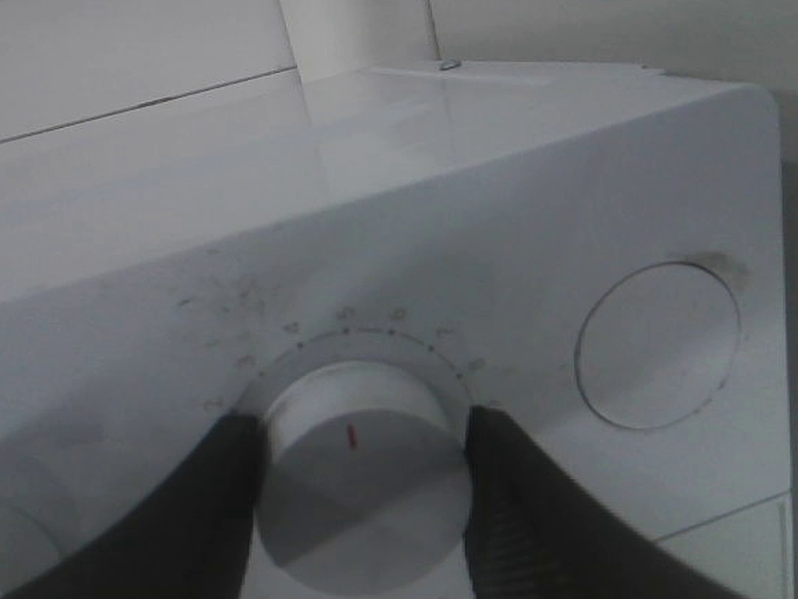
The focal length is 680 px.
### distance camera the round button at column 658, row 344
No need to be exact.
0.13 metres

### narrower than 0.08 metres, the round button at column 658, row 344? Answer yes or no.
yes

